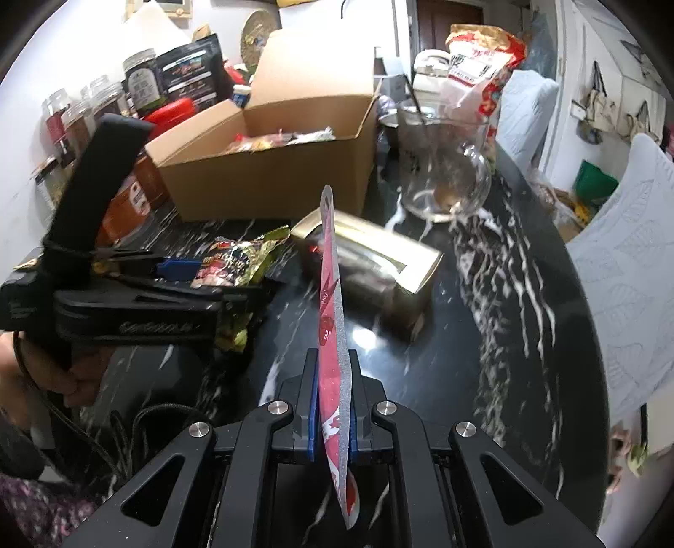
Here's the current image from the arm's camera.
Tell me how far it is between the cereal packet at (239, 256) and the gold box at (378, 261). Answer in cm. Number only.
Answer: 9.1
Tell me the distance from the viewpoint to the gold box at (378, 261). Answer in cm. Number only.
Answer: 15.4
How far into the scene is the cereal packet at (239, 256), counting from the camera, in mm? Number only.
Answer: 166
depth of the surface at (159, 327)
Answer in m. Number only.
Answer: 0.085
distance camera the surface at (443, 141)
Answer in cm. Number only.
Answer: 17.0
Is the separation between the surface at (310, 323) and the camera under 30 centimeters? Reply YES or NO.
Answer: YES
